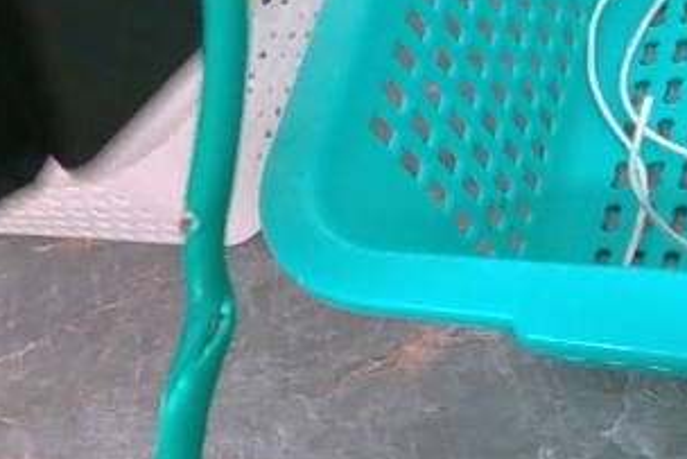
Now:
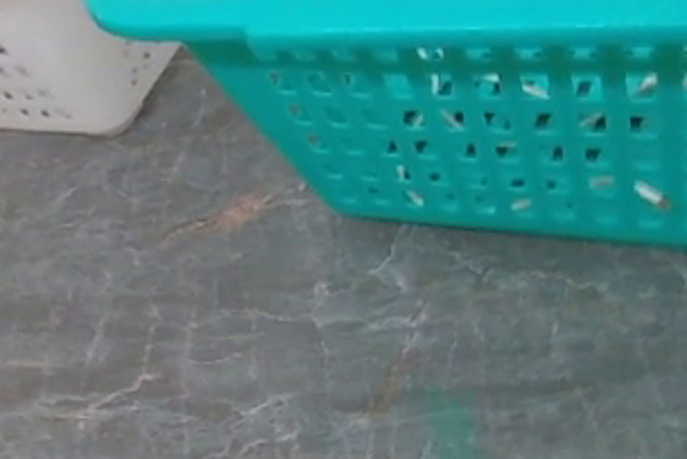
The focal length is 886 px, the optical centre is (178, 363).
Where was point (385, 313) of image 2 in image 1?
out of view
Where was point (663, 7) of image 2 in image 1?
out of view
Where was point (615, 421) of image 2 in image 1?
out of view
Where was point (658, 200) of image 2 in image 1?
out of view
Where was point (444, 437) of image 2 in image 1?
out of view
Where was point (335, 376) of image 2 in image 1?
out of view
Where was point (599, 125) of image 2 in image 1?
out of view
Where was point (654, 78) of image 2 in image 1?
out of view
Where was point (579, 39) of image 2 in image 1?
out of view
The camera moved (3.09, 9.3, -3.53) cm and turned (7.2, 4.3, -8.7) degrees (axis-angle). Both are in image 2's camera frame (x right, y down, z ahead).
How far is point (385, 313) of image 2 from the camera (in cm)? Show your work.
Same point in image 1: out of view, so can't triangulate
Estimated depth ≈ 26.4 cm
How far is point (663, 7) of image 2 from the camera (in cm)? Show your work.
Same point in image 1: out of view, so can't triangulate
Estimated depth ≈ 14.7 cm
